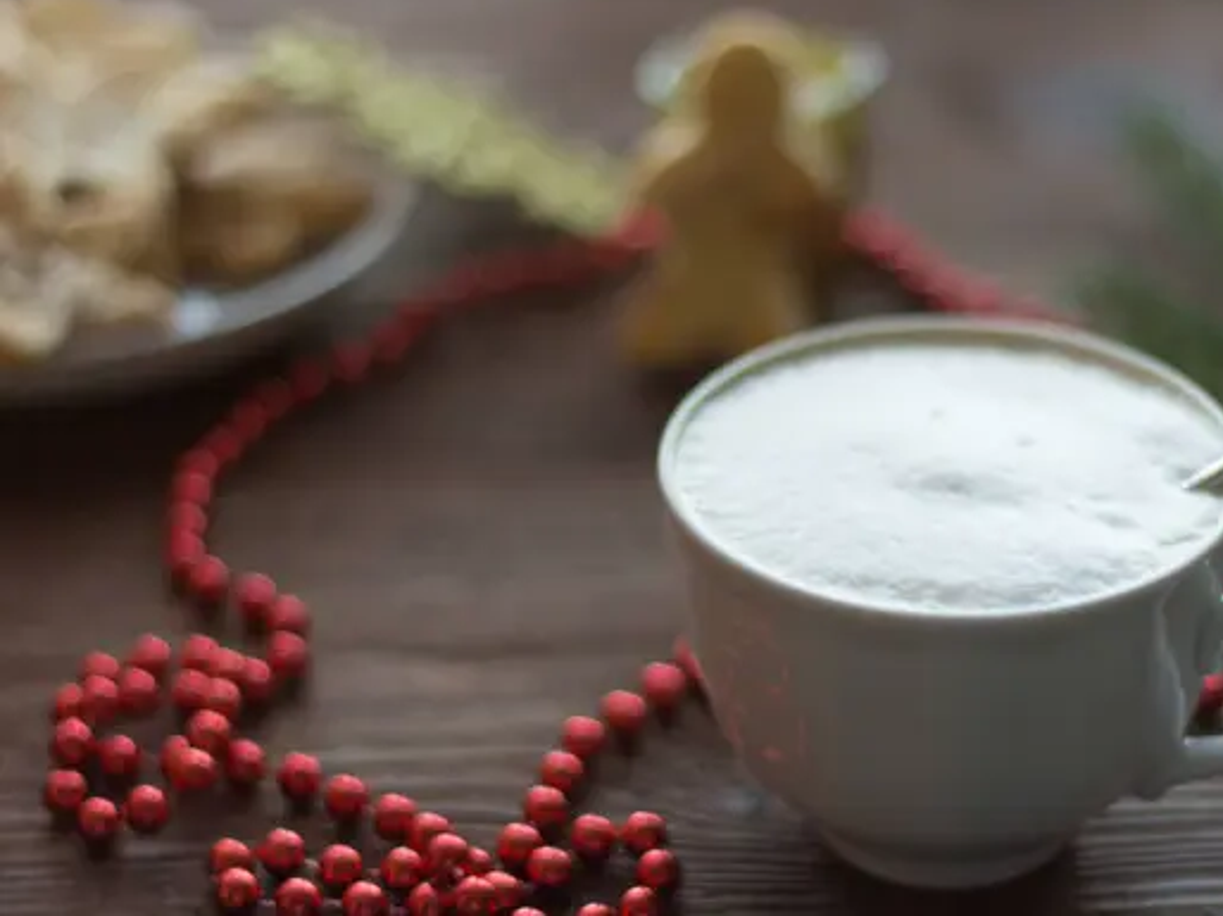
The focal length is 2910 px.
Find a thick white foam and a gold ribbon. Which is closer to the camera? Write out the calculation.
Thick white foam: at (952, 472), depth ≈ 47.5 cm
Gold ribbon: at (443, 127), depth ≈ 68.8 cm
Comparison: 47.5 < 68.8
Closer: thick white foam
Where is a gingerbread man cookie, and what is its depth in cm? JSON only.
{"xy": [729, 215], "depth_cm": 63.9}
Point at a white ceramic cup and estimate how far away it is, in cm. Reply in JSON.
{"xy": [979, 681], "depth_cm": 44.8}
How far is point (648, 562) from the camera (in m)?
0.577
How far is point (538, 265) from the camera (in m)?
0.687
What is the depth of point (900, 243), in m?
0.694
